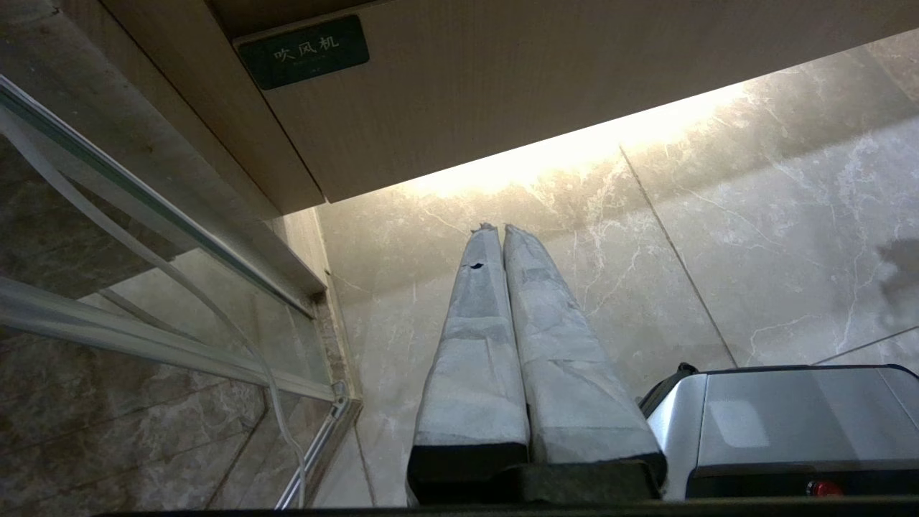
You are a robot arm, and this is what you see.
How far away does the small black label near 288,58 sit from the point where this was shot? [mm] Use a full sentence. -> The range from the camera to the small black label near 288,58 is 380 millimeters.
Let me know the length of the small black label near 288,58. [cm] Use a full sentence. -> Taking its longest dimension, the small black label near 288,58 measures about 9.7 centimeters.
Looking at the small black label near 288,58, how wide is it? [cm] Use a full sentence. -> A grasp on the small black label near 288,58 requires a jaw opening of about 4.3 centimeters.
